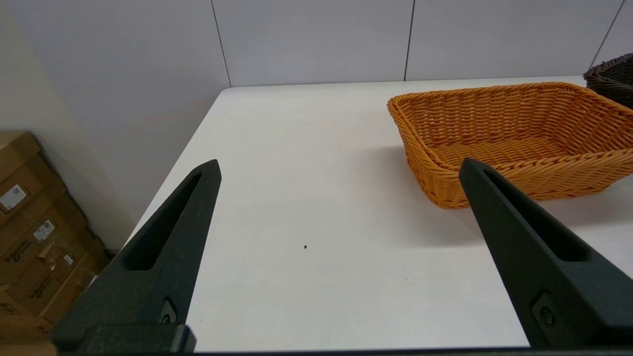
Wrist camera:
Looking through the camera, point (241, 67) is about 693 millimetres away.
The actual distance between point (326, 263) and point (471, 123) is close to 314 millimetres.
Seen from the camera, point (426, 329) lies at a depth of 290 millimetres.
